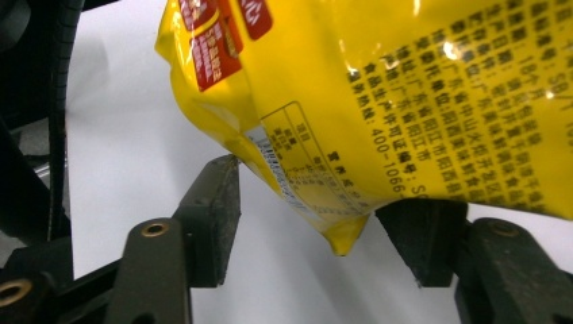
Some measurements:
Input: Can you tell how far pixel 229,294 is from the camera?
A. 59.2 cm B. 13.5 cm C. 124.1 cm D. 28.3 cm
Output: B.
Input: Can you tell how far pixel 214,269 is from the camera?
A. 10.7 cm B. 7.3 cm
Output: B.
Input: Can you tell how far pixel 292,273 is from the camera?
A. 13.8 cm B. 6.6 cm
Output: A.
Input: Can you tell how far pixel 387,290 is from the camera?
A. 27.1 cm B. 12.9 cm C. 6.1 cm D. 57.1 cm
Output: B.
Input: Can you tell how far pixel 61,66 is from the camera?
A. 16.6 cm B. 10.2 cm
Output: A.
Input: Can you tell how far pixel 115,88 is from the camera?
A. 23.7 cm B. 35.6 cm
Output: A.
